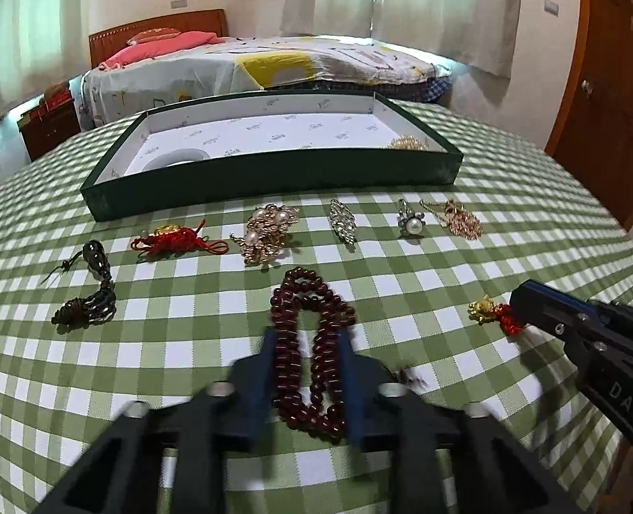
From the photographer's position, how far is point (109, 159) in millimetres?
204

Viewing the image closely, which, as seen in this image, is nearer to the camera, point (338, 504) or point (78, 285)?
point (338, 504)

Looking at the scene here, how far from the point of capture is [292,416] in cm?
10.0

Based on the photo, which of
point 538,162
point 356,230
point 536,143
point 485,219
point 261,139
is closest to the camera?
point 356,230

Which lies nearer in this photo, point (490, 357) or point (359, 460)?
point (359, 460)

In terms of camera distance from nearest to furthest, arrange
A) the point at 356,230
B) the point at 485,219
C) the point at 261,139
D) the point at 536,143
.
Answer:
the point at 356,230, the point at 485,219, the point at 261,139, the point at 536,143

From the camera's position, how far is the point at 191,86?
0.571m

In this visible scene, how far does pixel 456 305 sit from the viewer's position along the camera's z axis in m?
0.149

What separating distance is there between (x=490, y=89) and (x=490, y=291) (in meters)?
1.713

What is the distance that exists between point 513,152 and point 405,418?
50.9cm

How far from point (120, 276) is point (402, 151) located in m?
0.223

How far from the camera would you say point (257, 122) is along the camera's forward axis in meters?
0.326

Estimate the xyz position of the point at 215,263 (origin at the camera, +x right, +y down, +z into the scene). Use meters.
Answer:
(-0.060, 0.004, 0.160)

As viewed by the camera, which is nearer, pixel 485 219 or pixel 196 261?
pixel 196 261

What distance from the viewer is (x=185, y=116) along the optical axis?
0.318m

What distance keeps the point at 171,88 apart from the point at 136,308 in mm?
777

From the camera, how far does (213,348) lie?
123mm

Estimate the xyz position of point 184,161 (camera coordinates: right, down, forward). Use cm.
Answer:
(-13.0, -9.6, 24.7)

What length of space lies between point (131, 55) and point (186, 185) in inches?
82.48

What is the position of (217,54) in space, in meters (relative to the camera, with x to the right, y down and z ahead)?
(-0.256, -0.540, 0.572)

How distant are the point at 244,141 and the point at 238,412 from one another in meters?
0.280

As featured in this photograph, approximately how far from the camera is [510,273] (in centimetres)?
17.0

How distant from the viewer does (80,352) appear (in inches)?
4.25
